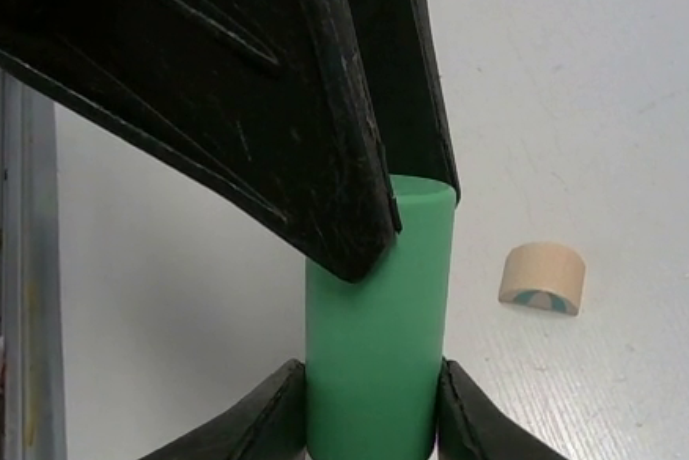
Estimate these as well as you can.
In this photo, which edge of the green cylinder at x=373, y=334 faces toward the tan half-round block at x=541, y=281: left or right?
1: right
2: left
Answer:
1: right
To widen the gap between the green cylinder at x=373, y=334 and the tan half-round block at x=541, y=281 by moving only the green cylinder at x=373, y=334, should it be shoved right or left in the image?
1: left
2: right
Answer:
1: left
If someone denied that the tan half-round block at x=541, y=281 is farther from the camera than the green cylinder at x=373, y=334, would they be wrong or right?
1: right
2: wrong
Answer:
2: wrong
